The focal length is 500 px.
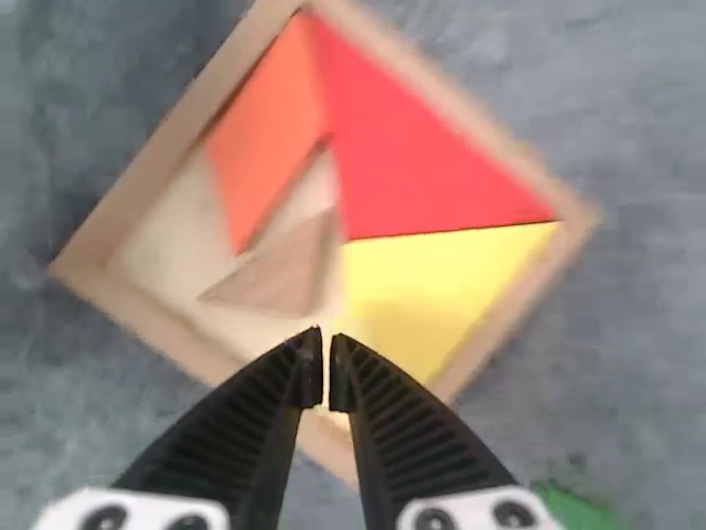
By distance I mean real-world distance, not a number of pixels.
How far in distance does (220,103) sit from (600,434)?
17.0 cm

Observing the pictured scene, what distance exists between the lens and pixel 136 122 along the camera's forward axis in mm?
152

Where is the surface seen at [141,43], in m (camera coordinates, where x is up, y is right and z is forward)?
(0.066, -0.067, 0.150)

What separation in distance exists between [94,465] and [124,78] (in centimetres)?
12.3

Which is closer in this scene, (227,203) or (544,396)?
(227,203)

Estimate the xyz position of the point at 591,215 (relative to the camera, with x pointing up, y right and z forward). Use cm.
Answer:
(1.6, 7.3, 16.0)

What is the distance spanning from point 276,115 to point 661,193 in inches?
5.12

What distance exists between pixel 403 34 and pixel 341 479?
5.80 inches

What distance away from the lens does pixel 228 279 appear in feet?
0.516

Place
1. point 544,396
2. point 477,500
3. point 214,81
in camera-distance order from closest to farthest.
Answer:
point 477,500
point 214,81
point 544,396

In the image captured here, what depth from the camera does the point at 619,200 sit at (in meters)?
0.168

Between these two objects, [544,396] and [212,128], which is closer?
[212,128]

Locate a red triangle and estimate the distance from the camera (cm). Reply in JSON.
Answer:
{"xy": [420, 156], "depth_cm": 15.1}

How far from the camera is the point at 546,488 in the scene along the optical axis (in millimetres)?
179

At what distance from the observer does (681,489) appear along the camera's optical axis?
0.184 m

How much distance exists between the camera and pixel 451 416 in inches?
3.78

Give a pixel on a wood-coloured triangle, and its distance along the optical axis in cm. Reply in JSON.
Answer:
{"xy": [281, 272], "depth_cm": 15.7}

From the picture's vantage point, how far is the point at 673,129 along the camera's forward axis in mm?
167

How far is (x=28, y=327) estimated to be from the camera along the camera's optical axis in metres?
0.155
